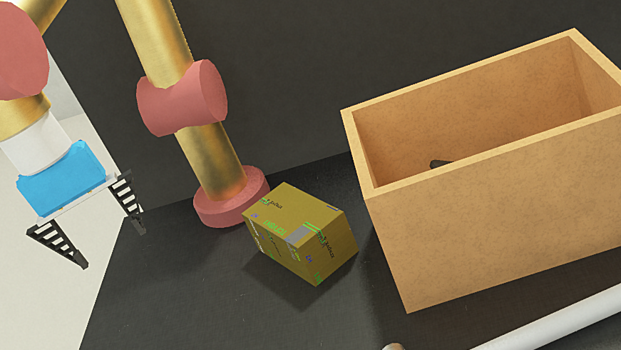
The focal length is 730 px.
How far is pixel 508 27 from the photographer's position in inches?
44.94

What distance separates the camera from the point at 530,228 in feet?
2.57

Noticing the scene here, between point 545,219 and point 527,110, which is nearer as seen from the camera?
point 545,219

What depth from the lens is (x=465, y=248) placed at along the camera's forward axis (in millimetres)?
789

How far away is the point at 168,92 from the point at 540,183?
510 mm

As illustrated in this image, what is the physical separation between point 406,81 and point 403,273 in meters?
0.47

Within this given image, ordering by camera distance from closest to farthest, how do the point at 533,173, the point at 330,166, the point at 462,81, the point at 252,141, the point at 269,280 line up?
the point at 533,173 → the point at 462,81 → the point at 269,280 → the point at 330,166 → the point at 252,141

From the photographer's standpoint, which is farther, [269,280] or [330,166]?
[330,166]

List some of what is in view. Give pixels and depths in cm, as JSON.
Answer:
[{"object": "box", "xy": [301, 233], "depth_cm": 90.8}]

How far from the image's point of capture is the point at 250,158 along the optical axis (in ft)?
4.18

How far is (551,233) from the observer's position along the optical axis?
31.05 inches

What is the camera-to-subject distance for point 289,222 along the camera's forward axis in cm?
93.5

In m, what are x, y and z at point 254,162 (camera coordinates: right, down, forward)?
(-0.098, -0.022, 1.279)

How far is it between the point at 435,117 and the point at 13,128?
494mm

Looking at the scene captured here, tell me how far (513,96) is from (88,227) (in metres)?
2.26

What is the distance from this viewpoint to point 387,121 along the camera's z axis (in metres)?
0.91

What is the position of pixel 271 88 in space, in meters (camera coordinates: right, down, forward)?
(-0.065, -0.141, 1.199)

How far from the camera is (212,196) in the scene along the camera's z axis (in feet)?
3.60
